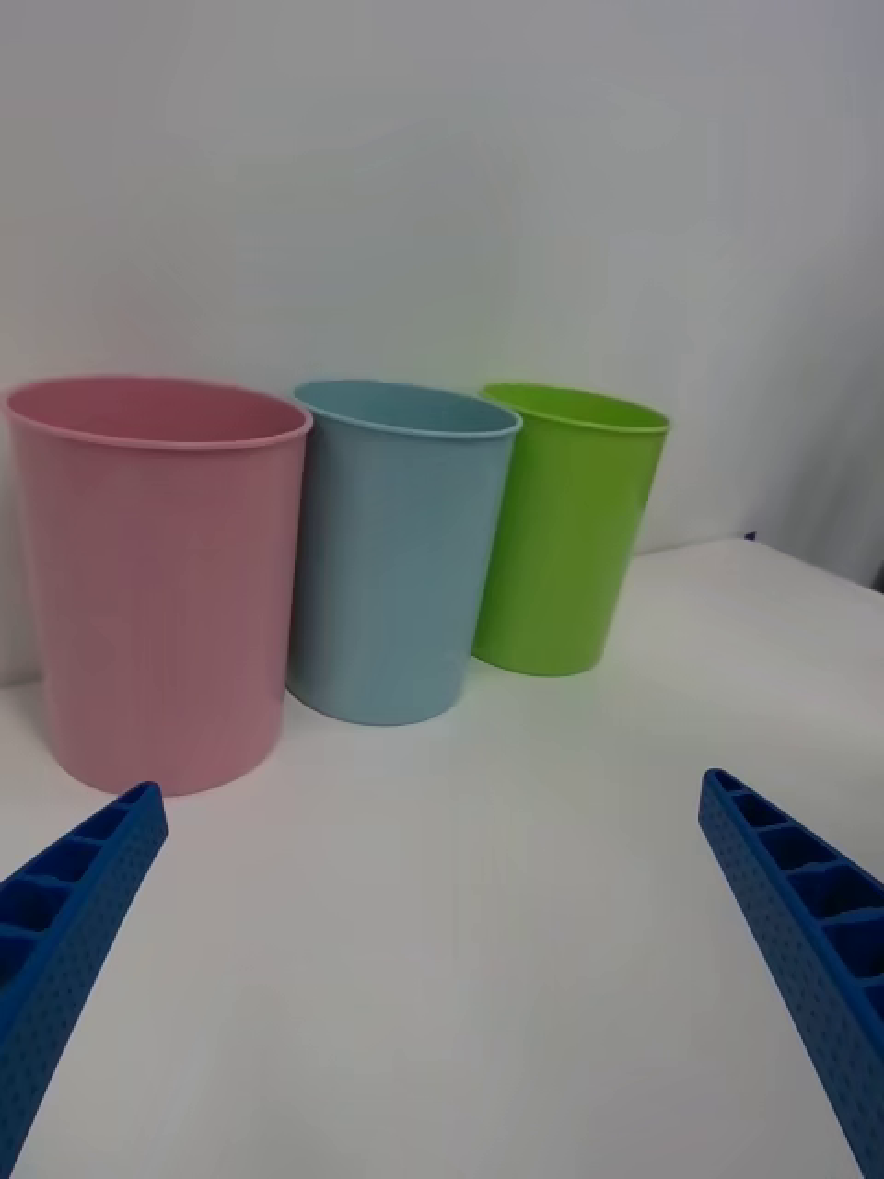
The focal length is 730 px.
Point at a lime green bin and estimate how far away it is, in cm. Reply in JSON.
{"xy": [579, 489], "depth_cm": 56.3}
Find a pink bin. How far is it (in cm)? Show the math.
Position in the image: (161, 559)
Edge pixels: (32, 582), (291, 590)
Size in the image = √((291 - 32)² + (590 - 582)²) = 259 px
Actual size ≈ 14.4 cm
Distance from the camera = focal length × actual size / size in the image = 730 × 14.4 / 259 = 40.6 cm
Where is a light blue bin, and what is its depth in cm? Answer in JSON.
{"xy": [396, 513], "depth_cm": 46.4}
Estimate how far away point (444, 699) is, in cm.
55.9
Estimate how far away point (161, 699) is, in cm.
41.1
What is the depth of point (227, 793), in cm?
45.1
